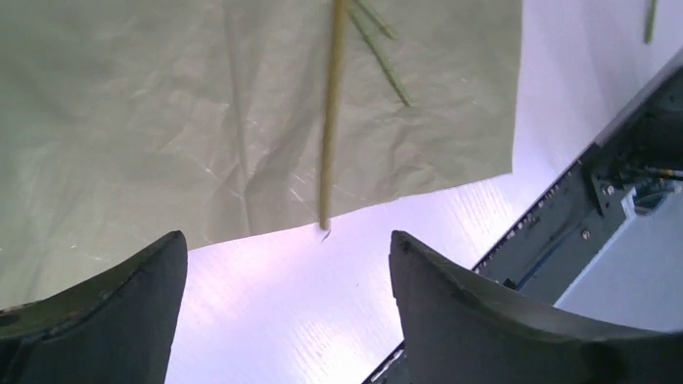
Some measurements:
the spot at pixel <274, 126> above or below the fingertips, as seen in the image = above
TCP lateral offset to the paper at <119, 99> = left 0.098 m
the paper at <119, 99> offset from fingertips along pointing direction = 0.113 m
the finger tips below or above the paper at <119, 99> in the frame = below
